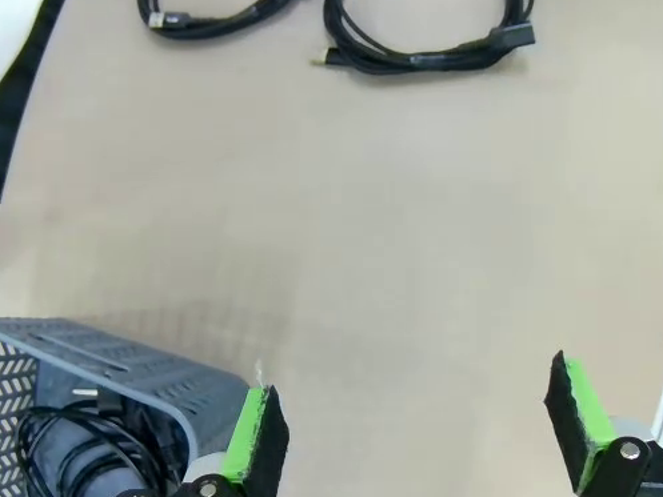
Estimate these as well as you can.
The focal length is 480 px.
Between the spot at (62, 357) and the spot at (604, 21), which is further from where the shot was taken?
the spot at (604, 21)
Tell me how far into the scene the spot at (432, 91) sits, measured from the camera.
0.339 m
The spot at (560, 92): less than 0.54 m from camera? Return a boolean.
true
Camera-to-spot at (14, 191) range?
0.391 m
I need to know if the spot at (134, 61) is closer than 0.2 m to the camera. Return a boolean.
false
